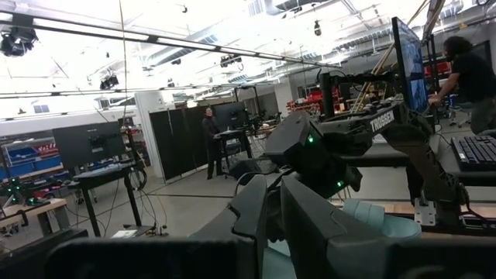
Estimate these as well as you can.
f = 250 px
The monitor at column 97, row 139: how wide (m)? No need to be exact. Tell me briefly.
Close to 0.4 m.
